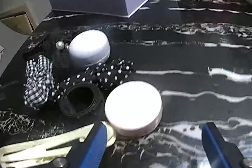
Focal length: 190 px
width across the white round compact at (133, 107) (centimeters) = 5
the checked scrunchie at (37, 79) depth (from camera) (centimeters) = 19
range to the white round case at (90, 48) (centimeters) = 20
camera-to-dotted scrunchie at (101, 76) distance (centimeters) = 18
